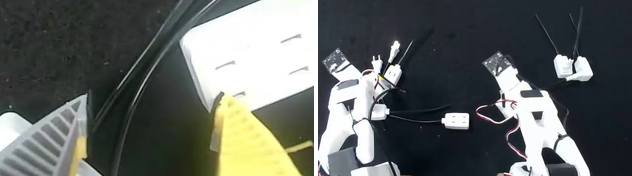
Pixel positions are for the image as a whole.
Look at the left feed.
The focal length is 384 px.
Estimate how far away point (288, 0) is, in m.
0.126
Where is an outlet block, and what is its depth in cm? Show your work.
Location: (268, 48)
Opposite edges: (257, 2), (293, 95)
Size in pixels = sqrt((293 - 257)^2 + (95 - 2)^2) = 100 px
Actual size ≈ 3.2 cm
Distance from the camera = focal length * actual size / size in pixels = 384 * 3.2 / 100 = 12.3 cm
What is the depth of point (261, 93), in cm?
11.9
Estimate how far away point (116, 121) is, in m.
0.135
